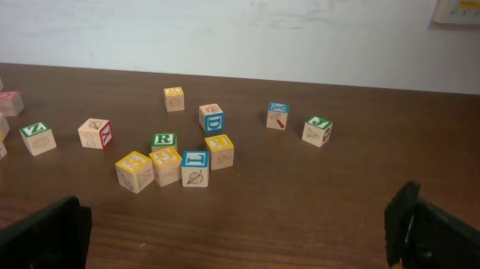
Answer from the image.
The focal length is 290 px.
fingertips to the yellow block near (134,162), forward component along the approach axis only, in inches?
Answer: 8.0
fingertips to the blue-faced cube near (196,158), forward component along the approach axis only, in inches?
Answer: 8.4
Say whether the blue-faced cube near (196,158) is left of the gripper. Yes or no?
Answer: yes
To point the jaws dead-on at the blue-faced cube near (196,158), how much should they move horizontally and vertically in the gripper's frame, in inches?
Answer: 1.4 to the left / 4.9 down
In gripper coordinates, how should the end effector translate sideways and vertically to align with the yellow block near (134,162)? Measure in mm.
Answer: 104 to the left / 123 down
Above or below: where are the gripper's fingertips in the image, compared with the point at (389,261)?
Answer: above
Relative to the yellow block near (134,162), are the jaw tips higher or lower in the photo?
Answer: lower
